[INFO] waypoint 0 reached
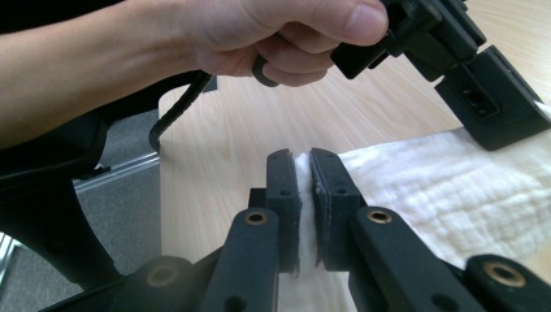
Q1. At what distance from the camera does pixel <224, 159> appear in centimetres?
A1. That's 29.1 centimetres.

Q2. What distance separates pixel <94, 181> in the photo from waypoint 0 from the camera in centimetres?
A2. About 127.9 centimetres.

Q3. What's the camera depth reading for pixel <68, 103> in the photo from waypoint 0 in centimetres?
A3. I'd say 20.1 centimetres.

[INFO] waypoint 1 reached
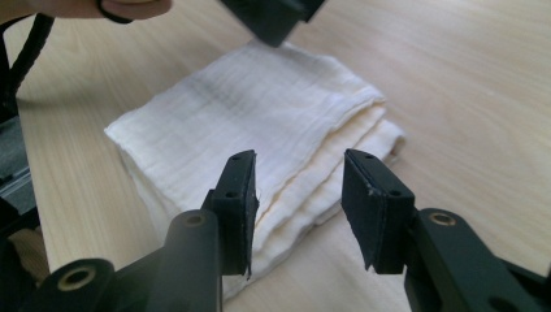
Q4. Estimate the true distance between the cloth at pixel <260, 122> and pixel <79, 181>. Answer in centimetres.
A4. Just about 13.7 centimetres.

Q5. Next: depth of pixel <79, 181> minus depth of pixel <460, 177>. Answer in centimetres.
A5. Close to 4.8 centimetres.

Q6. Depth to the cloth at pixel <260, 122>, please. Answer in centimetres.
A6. It's roughly 18.1 centimetres from the lens.

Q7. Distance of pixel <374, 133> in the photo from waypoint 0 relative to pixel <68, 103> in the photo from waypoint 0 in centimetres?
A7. Close to 26.1 centimetres.

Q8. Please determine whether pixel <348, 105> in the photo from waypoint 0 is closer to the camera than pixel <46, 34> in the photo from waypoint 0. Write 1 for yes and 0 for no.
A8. 0

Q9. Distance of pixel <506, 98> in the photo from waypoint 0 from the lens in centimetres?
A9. The depth is 13.2 centimetres.

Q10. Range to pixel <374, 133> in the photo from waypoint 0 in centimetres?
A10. 28.1 centimetres, roughly.

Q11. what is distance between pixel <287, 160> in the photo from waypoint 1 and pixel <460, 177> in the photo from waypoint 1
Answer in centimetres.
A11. About 9.4 centimetres.

